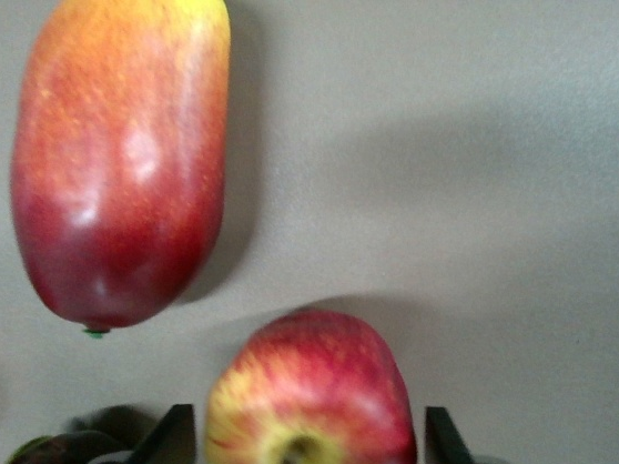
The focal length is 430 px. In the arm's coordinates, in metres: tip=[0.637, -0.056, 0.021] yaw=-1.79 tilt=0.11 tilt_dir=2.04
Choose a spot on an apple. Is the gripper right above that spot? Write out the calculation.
Apple: at (312, 436)
Going straight down, the gripper lands at: (309, 433)
Gap right in the picture ≈ 0.008 m
Gap up in the picture ≈ 0.021 m
Picture right, in the arm's axes = (cos(yaw), sin(yaw)) = (cos(-1.79), sin(-1.79)) = (-0.217, -0.976)
Picture up, in the arm's axes = (-sin(yaw), cos(yaw)) = (0.976, -0.217)
Move = gap right · picture right + gap up · picture up = 0.008 · (-0.217, -0.976) + 0.021 · (0.976, -0.217) = (0.019, -0.012) m
Goal = tip + move = (0.637, -0.056) + (0.019, -0.012) = (0.656, -0.068) m
Length of the move = √(0.019² + (-0.012)²) = 0.022 m
Lined up (within 0.02 m)? 0.022 ≥ 0.02, so no
